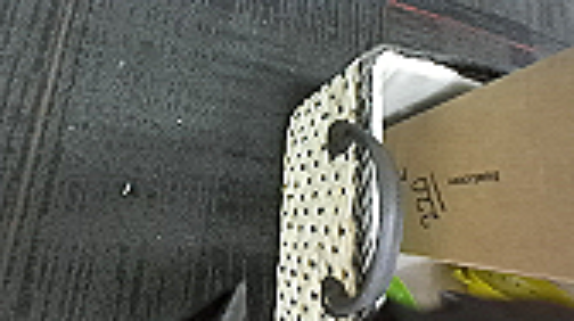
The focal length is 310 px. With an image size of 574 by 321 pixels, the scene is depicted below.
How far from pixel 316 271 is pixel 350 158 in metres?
0.109

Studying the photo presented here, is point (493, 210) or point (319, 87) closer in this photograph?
point (493, 210)

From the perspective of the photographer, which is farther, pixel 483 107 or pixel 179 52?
pixel 179 52

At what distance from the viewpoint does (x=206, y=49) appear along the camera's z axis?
385 mm

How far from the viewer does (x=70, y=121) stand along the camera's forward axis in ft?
1.047

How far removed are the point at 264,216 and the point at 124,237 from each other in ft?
0.501

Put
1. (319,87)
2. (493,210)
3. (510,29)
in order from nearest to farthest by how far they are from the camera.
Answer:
(493,210)
(319,87)
(510,29)

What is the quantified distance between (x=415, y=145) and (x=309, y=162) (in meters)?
0.107

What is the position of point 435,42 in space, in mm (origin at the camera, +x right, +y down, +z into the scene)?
(263, -218, 524)

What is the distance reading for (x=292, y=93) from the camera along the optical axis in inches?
16.30

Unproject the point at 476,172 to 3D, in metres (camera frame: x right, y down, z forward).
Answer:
(0.149, 0.003, 0.235)

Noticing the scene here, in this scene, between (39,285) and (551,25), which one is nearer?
(39,285)

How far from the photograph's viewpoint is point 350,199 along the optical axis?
24.1 cm

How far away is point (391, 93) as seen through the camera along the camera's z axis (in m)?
0.301

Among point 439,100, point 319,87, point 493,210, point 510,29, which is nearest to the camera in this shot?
point 493,210

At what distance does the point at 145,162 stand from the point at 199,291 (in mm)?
154

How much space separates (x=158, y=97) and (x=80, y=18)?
0.394 ft

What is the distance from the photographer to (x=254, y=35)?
411mm

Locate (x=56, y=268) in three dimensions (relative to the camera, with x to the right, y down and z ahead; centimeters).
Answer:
(-21.8, 9.5, 29.3)

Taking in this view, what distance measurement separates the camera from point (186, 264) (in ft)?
1.090

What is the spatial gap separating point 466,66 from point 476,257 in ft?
0.542

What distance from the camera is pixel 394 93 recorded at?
30.0 cm

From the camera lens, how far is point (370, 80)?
24.2cm
